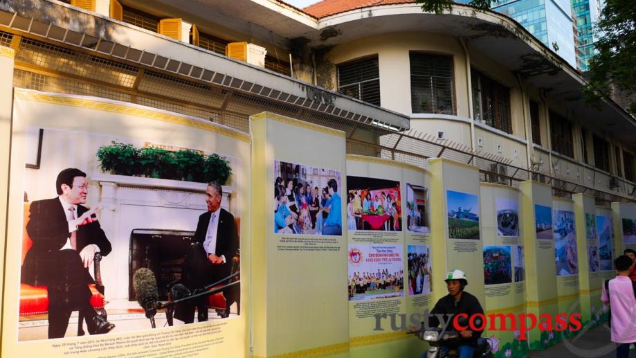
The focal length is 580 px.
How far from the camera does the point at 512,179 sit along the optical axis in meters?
12.4

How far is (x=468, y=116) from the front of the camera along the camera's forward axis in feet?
54.5

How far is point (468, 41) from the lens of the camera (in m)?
16.7

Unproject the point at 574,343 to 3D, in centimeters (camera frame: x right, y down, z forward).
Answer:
(591, 379, 1336)

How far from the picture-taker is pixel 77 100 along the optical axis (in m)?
5.03

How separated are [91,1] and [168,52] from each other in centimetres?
347

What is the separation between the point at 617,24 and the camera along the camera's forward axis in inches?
651

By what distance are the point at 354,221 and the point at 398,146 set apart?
3.80 meters

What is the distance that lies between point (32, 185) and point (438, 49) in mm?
13468

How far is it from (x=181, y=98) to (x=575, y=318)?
1169cm

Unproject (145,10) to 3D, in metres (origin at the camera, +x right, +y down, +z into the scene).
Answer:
(-3.81, -3.72, 12.79)

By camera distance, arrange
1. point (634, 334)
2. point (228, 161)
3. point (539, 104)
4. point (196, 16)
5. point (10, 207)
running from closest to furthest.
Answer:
1. point (10, 207)
2. point (228, 161)
3. point (634, 334)
4. point (196, 16)
5. point (539, 104)

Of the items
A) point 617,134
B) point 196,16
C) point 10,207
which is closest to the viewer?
point 10,207

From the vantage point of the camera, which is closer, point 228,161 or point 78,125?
point 78,125

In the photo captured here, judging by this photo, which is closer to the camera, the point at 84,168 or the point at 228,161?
the point at 84,168

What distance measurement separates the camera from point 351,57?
16562 mm

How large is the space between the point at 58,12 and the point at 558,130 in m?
20.9

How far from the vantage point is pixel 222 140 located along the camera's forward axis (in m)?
6.07

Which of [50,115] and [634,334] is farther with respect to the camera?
[634,334]

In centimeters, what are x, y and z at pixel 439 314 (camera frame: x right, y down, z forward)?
(156, 174, 741)

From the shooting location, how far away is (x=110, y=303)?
197 inches

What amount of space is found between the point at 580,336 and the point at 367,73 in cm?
882

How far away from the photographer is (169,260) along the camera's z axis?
5.45 meters
